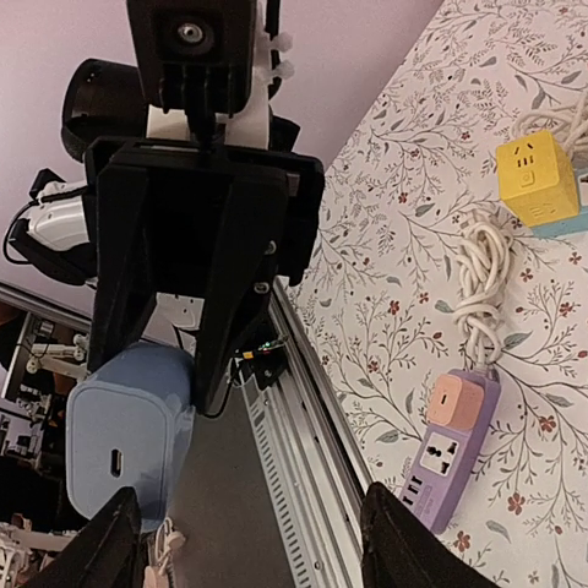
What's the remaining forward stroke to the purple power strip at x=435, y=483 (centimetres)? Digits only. 15.9
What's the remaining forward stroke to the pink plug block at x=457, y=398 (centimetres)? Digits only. 17.4
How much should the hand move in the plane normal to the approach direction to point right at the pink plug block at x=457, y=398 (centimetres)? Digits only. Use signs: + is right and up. +17.1, -11.7
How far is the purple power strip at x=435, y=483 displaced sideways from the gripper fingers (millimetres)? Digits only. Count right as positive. +172
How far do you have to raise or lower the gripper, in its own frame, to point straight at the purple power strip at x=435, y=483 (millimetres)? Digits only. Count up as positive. -207
